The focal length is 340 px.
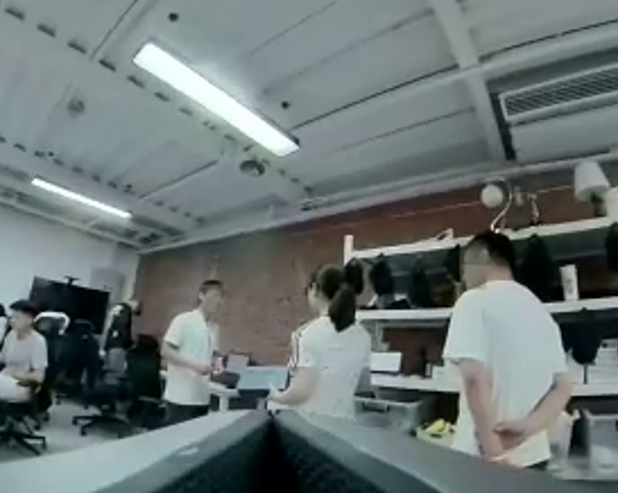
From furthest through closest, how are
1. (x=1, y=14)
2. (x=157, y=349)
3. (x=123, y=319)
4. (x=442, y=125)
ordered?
(x=123, y=319)
(x=157, y=349)
(x=442, y=125)
(x=1, y=14)

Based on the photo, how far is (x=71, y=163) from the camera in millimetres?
3404

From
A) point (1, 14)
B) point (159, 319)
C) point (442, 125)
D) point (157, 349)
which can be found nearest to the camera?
point (1, 14)

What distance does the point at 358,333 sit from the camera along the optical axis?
1507 millimetres

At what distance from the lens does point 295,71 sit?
7.020 feet

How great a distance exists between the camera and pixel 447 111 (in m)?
2.385

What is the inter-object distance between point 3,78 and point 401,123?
3272mm

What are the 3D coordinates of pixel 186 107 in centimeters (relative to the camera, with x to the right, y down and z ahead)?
(-96.5, -112.1, 251.7)

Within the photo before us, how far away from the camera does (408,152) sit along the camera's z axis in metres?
2.933

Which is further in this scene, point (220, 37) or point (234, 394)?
point (234, 394)

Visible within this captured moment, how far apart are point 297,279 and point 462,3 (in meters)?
2.757

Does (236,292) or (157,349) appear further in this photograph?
(236,292)

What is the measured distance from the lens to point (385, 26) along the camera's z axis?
1.751 m

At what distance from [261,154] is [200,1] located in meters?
1.623

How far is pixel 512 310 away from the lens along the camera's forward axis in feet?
3.374

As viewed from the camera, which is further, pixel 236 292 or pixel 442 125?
pixel 236 292

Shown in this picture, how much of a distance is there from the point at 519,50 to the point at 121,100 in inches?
104.49

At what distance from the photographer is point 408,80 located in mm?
2151

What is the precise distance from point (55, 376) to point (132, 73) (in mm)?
2493

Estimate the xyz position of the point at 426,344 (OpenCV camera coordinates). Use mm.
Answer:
(906, 750, 2527)

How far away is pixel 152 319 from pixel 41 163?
9.253ft

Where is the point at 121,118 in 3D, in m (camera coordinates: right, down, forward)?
(-1.630, -1.129, 2.632)

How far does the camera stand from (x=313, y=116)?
8.534 ft
